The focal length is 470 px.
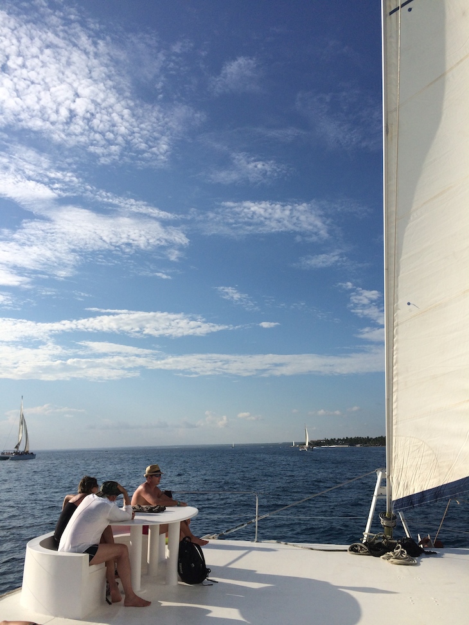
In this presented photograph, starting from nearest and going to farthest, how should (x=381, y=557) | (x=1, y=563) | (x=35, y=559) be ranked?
(x=35, y=559) → (x=381, y=557) → (x=1, y=563)

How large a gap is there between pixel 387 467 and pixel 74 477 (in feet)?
138

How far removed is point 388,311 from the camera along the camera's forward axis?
4.29 m

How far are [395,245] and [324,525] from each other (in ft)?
43.5

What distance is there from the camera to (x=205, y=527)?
14266 millimetres

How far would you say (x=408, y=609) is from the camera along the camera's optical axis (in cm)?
356

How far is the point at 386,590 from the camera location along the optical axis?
13.1 feet

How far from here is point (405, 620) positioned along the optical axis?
3377 mm

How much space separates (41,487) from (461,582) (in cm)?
3461

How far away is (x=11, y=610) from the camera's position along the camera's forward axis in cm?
354

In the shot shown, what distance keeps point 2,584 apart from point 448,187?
462 inches

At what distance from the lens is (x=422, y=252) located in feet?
13.6

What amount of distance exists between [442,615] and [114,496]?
2713 mm

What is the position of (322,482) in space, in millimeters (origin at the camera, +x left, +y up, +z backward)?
(-6087, -11818, -32750)

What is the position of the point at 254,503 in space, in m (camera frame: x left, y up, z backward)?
(-0.90, -8.55, -21.08)

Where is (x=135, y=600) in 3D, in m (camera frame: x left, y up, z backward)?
(0.77, -2.26, -3.71)

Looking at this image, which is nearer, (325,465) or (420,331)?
(420,331)

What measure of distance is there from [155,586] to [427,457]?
266 centimetres

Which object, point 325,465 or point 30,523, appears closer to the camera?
point 30,523

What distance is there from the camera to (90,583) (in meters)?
3.60

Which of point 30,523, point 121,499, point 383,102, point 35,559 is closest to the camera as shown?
point 35,559

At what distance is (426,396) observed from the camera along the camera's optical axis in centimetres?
407

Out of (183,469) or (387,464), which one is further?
(183,469)
